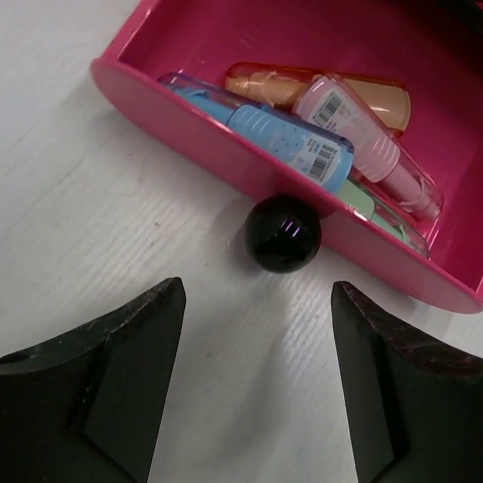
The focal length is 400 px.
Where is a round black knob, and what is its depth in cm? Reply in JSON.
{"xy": [283, 233], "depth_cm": 14.3}
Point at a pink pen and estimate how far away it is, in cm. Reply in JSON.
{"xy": [330, 105], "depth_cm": 15.3}
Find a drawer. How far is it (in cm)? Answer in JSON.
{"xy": [480, 133], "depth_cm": 20.1}
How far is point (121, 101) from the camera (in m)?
0.147
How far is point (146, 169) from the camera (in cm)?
16.5
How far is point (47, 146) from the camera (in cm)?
15.5
